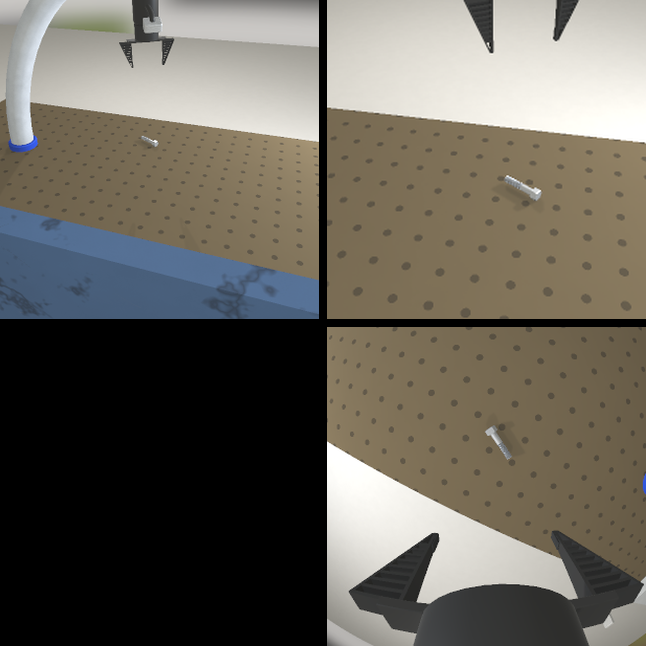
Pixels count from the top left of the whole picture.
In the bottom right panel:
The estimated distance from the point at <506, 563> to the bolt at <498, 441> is 126.8 centimetres.
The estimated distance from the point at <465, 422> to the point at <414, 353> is 18.6 centimetres.
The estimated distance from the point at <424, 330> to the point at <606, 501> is 55.1 centimetres.
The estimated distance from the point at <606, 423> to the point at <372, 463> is 52.4 centimetres.
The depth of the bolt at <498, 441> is 35.3 centimetres.
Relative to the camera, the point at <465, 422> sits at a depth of 35.7 centimetres.
